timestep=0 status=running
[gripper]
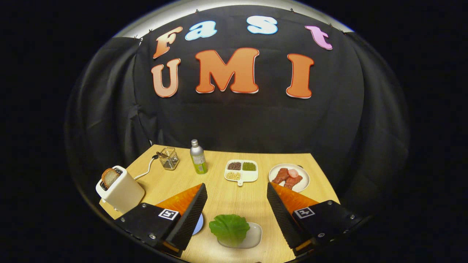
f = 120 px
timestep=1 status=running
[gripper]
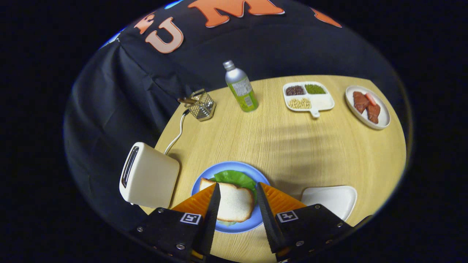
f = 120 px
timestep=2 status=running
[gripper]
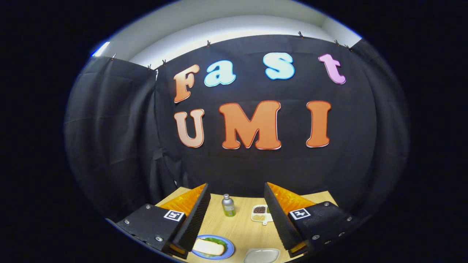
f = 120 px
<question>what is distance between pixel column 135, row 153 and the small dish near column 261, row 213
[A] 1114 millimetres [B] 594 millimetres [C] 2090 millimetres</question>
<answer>[A]</answer>
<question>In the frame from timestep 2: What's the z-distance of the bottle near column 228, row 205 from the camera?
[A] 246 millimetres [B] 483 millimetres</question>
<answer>[B]</answer>
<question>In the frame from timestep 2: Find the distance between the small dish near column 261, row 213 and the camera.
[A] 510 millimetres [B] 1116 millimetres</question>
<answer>[A]</answer>
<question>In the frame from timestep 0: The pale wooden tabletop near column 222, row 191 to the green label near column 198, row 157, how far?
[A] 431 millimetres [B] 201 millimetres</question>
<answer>[B]</answer>
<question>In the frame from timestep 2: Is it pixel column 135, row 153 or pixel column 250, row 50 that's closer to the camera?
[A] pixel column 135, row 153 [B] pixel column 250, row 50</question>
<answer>[B]</answer>
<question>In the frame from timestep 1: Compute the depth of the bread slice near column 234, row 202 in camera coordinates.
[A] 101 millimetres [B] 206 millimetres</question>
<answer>[B]</answer>
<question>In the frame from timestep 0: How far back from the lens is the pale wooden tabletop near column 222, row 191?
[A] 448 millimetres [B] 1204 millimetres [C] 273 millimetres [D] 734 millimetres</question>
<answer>[A]</answer>
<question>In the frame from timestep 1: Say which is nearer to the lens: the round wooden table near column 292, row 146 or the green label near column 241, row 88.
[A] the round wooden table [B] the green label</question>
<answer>[A]</answer>
